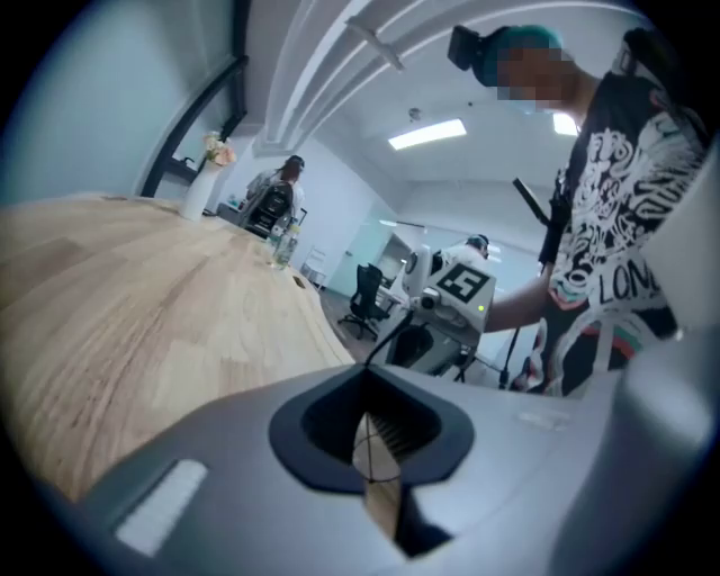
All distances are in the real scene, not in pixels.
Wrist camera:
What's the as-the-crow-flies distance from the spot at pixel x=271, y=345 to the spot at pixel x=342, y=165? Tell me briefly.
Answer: Straight line: 12.8 feet.
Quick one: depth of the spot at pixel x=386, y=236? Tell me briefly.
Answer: 14.5 feet, roughly.
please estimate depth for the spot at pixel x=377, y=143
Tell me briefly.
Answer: Maybe 10.5 feet.
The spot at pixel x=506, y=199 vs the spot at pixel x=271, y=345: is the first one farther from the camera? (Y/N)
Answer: Y
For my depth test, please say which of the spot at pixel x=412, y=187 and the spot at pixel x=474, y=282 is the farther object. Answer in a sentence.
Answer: The spot at pixel x=412, y=187 is the farther one.
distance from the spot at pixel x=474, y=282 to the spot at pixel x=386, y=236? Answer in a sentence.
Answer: That's roughly 14.5 feet.
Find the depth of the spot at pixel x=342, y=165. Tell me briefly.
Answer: 10.4 feet, roughly.
